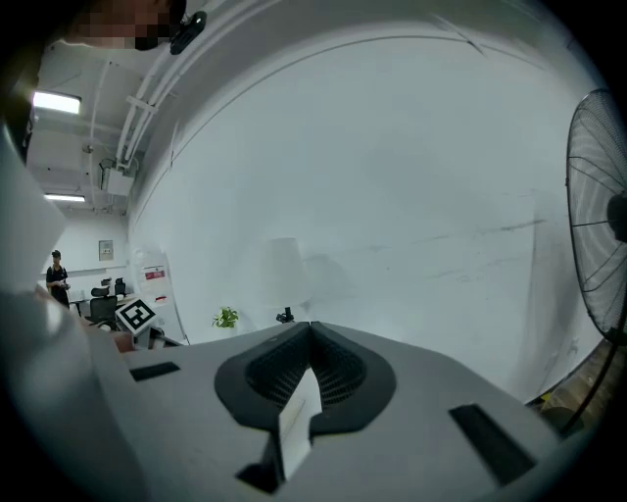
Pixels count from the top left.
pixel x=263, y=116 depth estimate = 61.2 centimeters
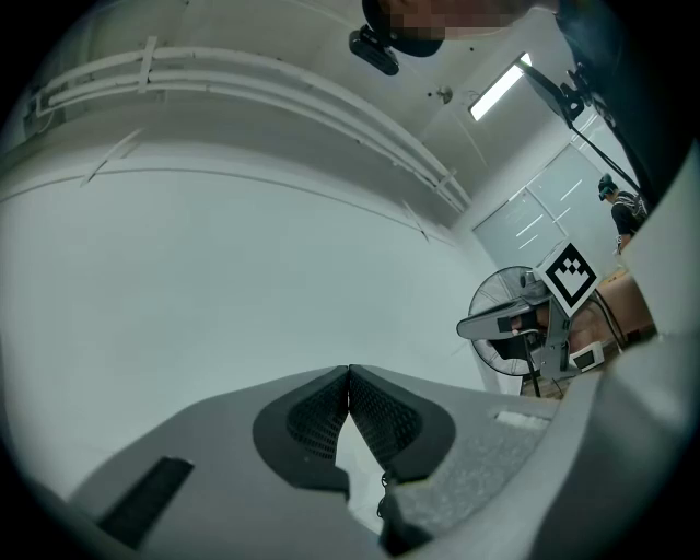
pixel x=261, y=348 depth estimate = 41.8 centimeters
